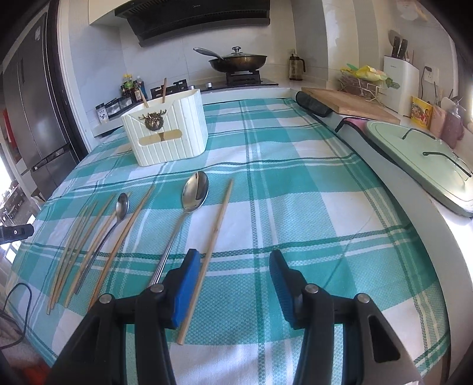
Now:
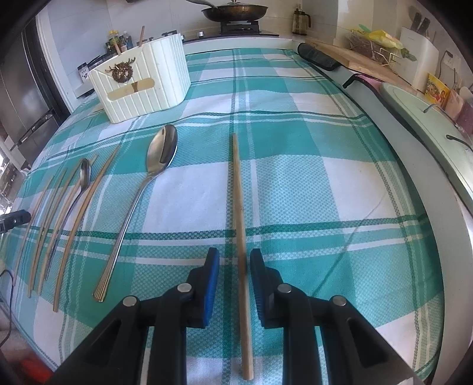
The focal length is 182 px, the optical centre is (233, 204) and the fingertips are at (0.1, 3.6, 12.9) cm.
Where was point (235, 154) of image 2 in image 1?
[254, 195]
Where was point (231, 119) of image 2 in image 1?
[247, 167]
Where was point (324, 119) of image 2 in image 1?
[320, 162]
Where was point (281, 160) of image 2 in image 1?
[289, 197]
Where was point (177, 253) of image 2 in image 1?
[216, 267]
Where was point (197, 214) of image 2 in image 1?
[229, 239]
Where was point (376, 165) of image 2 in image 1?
[364, 192]
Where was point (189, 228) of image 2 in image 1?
[224, 249]
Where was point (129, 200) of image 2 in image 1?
[169, 230]
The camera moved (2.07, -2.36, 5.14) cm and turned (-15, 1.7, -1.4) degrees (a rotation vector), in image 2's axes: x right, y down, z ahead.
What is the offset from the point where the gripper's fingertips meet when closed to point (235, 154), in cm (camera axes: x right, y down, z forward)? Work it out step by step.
Match in image 1: (254, 195)
Lens distortion: small
Corrected for the turn = (254, 195) rotated by (15, -1.7, 1.4) degrees = (250, 146)
Parallax in x = 250 - 235 = 15 px
Pixels from centre = 250 - 233 = 17 px
Depth = (focal length * move right - pixels from centre * move ahead) / parallax = (182 * 2.07 - 17 * 5.14) / 15 = (376.74 - 87.38) / 15 = 289.36 / 15 = 19.3 cm
Right of the camera ~ 0.2 cm
Down from the camera ~ -5.5 cm
Offset = (right, down, depth) - fingertips = (0.2, -5.5, 19.3) - (0.1, 3.6, 12.9) = (0.1, -9.1, 6.4) cm
Between the fingers? no
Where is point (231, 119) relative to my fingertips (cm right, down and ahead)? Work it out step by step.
Match in image 1: (247, 167)
Lens distortion: too large to triangulate
Estimated depth ~ 22.3 cm
Right of the camera ~ -0.3 cm
Down from the camera ~ -11.3 cm
Offset = (right, down, depth) - fingertips = (-0.3, -11.3, 22.3) - (0.1, 3.6, 12.9) = (-0.4, -14.9, 9.4) cm
Between the fingers? no
